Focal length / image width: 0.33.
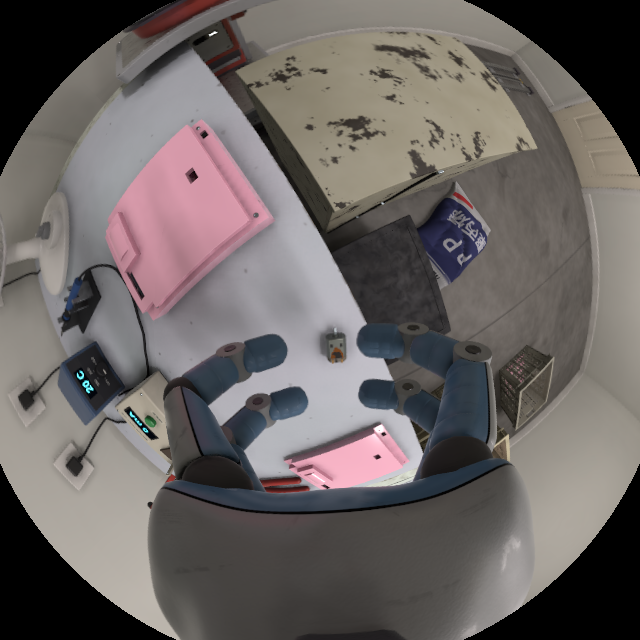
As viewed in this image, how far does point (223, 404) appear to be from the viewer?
9.56 inches

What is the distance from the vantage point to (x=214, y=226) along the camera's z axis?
141mm

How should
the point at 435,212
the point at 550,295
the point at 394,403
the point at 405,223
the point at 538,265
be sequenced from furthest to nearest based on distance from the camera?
the point at 550,295
the point at 538,265
the point at 435,212
the point at 405,223
the point at 394,403

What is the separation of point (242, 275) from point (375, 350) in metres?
0.145

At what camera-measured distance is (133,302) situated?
0.191 metres

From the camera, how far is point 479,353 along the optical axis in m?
0.066

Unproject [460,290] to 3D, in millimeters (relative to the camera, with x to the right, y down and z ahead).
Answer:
(744, -156, 941)

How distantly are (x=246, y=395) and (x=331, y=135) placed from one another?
0.410 meters

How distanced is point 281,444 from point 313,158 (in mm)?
442

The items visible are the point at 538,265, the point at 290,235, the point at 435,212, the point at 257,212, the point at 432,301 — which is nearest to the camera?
the point at 257,212

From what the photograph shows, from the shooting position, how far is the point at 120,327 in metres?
0.207

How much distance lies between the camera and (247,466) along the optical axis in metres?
0.074

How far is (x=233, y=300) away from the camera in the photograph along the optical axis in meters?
0.196

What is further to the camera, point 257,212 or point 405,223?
point 405,223

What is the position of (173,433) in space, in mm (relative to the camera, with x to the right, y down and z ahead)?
(-43, 33, 45)

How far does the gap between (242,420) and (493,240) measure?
1344 millimetres

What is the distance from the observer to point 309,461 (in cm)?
26.1

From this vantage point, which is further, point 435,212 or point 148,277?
point 435,212

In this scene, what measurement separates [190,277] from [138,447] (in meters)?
0.514

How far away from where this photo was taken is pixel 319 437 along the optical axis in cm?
26.1

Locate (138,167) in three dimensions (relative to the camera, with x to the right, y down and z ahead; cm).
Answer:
(-21.9, -18.4, 13.8)

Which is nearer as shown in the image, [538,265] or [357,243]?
[357,243]

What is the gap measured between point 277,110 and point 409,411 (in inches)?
17.73
